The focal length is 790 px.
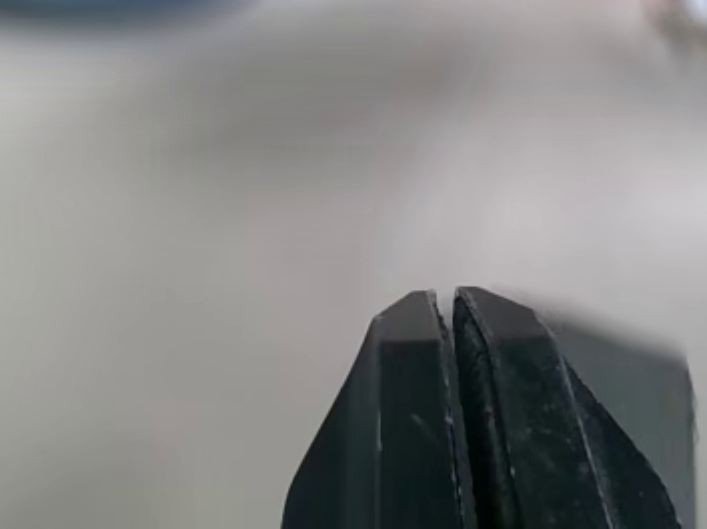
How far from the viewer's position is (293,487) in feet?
0.229

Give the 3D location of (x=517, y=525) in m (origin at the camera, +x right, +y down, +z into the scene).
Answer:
(0.012, 0.020, 0.059)

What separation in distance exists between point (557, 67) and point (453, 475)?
26.5cm

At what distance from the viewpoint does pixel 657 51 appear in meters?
0.320

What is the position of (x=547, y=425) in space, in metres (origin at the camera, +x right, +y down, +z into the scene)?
(0.017, 0.014, 0.067)

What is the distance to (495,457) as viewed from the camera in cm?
6.5

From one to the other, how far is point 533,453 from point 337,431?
0.018 m

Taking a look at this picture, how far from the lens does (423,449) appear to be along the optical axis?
0.215ft

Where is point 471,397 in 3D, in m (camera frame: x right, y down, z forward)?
(0.011, 0.012, 0.072)

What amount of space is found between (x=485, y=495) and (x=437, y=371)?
13 millimetres

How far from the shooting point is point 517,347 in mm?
75

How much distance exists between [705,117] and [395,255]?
0.499 ft

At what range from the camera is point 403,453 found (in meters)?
0.065

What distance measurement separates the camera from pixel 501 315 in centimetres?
8.1

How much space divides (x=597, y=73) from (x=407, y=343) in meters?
0.255

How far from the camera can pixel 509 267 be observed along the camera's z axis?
0.722ft

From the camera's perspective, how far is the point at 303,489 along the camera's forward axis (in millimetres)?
68
